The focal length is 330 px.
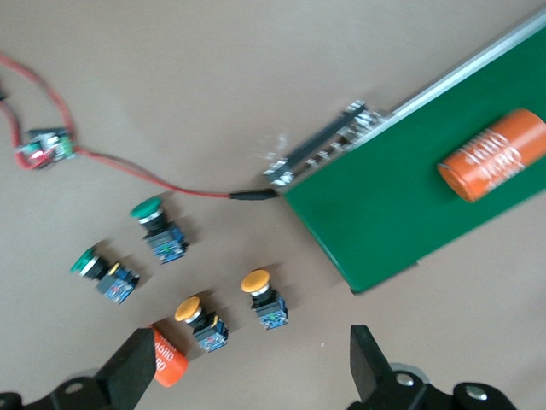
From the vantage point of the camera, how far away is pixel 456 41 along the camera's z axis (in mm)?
343

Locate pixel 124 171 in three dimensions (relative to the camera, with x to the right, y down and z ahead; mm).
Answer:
(-184, -46, 401)

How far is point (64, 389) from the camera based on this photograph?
0.335 ft

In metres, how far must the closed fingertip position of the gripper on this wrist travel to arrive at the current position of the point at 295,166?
0.201

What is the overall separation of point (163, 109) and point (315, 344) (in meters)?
0.387

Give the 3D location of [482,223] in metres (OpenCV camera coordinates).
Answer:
(0.214, 0.015, 0.340)

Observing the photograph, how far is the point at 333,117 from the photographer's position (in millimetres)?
373

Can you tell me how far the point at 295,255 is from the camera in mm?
441

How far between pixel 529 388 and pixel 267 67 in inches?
24.32

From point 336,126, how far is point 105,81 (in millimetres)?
258

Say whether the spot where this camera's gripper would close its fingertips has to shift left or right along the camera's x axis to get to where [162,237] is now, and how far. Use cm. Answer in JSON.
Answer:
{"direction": "left", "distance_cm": 12.8}

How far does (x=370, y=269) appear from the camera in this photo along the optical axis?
0.365m

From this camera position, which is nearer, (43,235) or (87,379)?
(87,379)

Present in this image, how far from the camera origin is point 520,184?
326 millimetres

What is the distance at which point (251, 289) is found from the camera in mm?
422

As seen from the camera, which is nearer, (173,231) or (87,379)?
(87,379)

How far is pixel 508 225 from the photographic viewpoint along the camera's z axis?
41.9 cm

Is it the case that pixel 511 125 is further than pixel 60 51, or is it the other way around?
pixel 60 51

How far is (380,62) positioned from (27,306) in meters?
0.571

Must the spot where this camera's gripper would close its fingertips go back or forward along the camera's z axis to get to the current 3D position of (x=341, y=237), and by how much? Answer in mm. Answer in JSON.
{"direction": "forward", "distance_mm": 189}

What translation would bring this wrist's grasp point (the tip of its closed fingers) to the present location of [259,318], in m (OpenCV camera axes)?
(-0.011, 0.084, 0.277)

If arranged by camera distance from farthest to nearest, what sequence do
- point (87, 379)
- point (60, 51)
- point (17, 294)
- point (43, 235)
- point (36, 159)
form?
point (17, 294), point (43, 235), point (36, 159), point (60, 51), point (87, 379)

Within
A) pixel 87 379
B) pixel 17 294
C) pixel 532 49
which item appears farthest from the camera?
pixel 17 294

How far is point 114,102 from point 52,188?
14.0 cm

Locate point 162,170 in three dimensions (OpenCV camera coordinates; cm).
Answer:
(-13.7, -4.6, 40.0)

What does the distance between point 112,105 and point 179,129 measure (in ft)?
0.259

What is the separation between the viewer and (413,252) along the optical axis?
0.354 metres
